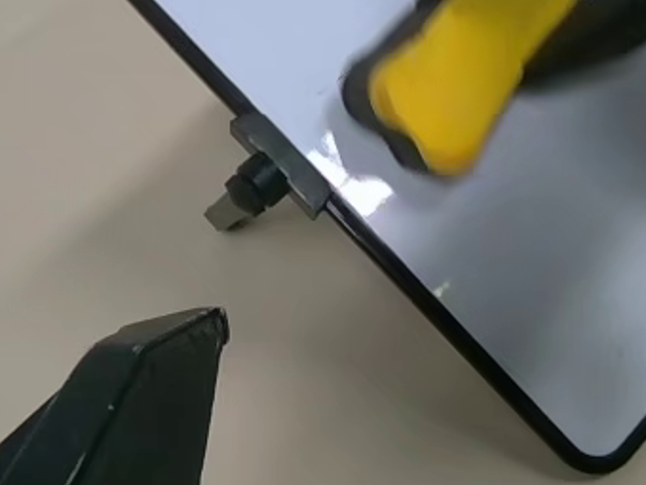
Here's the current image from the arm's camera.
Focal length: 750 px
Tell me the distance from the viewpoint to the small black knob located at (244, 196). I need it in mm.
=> 197 millimeters.
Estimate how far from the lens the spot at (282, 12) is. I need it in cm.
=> 20.8 centimeters.
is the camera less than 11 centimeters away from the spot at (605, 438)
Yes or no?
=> No.
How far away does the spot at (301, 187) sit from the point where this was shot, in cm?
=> 19.6 centimeters.
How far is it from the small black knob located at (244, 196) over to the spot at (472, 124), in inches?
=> 2.4 inches.
